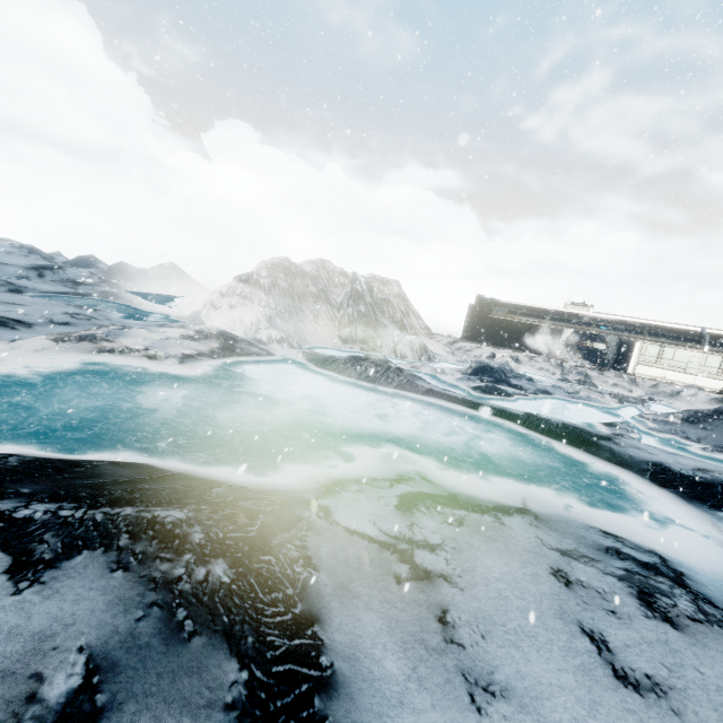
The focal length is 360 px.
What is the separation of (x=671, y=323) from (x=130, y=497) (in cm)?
4223

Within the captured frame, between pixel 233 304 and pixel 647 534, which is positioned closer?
pixel 647 534

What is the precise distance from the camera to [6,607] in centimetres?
251

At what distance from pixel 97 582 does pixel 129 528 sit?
0.50 metres

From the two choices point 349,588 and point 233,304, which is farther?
point 233,304

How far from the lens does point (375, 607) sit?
12.5 feet

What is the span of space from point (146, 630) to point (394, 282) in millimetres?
33023

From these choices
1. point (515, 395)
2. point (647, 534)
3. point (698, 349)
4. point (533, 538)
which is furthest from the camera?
point (698, 349)

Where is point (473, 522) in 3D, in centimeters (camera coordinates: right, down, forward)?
(164, 235, 529)

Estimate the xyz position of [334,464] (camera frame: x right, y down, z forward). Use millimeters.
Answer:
(-533, 2074, 7254)

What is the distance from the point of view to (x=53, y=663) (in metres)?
2.29

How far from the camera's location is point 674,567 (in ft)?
17.7

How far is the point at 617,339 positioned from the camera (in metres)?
29.4

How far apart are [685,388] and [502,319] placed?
46.5 ft

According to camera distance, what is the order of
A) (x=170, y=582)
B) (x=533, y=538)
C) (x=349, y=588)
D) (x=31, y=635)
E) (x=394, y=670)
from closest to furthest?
(x=31, y=635) < (x=170, y=582) < (x=394, y=670) < (x=349, y=588) < (x=533, y=538)

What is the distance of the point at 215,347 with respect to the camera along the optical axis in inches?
581

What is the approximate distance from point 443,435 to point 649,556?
5568 millimetres

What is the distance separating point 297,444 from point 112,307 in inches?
902

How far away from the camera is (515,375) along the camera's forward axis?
67.3ft

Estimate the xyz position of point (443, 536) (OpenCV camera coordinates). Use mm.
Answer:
(1104, 2354, 4875)

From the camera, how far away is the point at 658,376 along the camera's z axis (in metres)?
28.2

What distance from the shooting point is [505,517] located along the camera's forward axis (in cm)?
568

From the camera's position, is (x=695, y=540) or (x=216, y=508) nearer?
(x=216, y=508)
